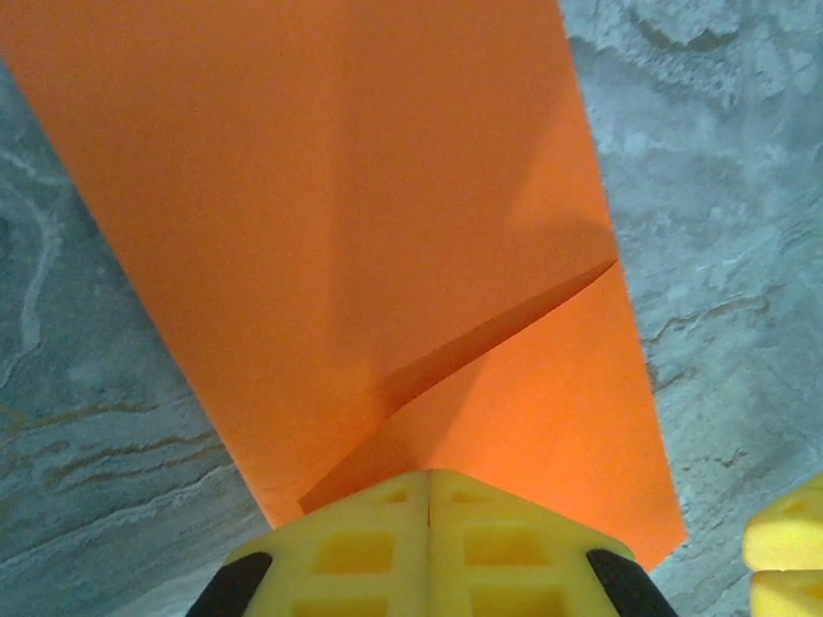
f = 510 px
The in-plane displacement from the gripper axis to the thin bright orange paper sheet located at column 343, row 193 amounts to 15 mm to the left and 51 mm up.
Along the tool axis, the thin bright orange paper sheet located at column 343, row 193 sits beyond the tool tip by 23 mm.
